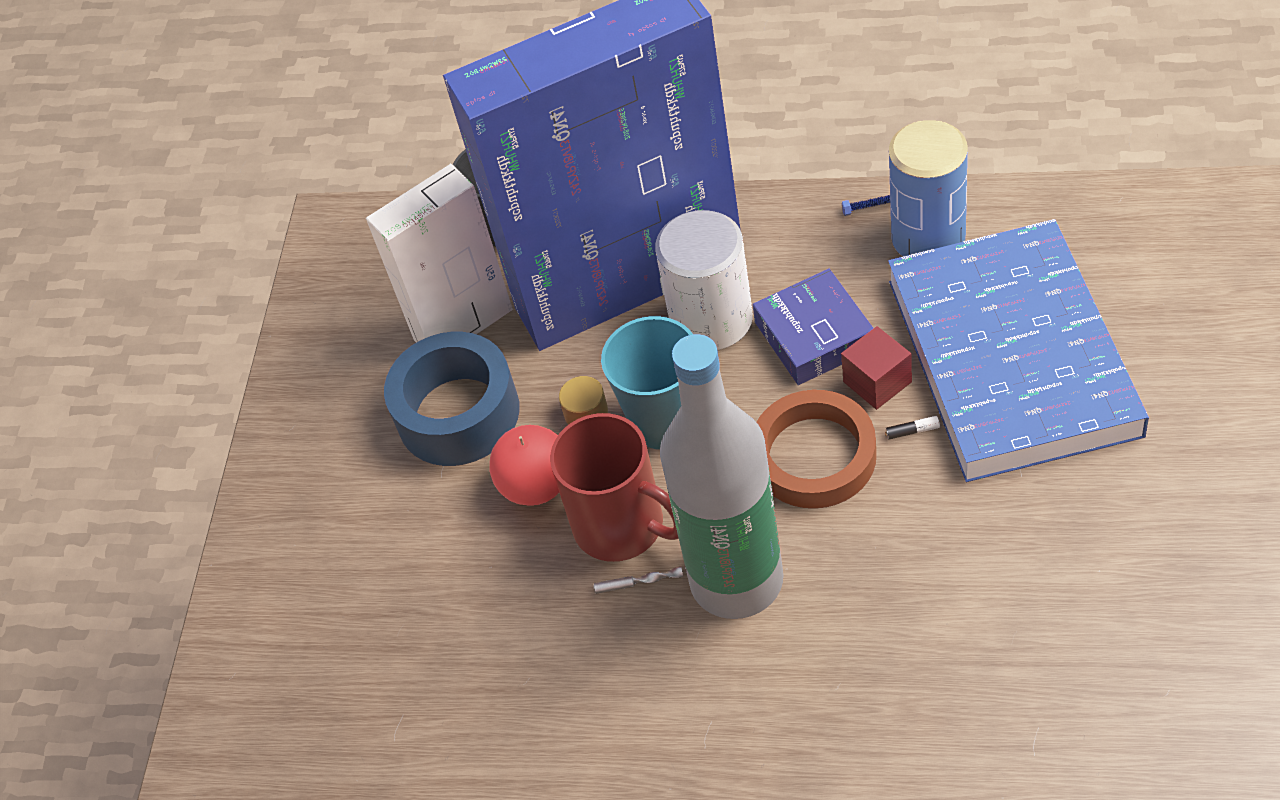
Operator: is the can located at 927,186 further away than 2 m from cam
Answer yes or no.
Robot: No
Operator: is the cylinder located at 582,398 further away than 2 m from cam
Answer yes or no.
Robot: No
Operator: is the point at 935,319 further away than 0.6 m from cam
Answer yes or no.
Robot: Yes
Operator: is the battery located at 912,427 further away than 0.7 m from cam
Answer yes or no.
Robot: Yes
Operator: is the point at 110,414 further away than 1.3 m from cam
Answer yes or no.
Robot: Yes
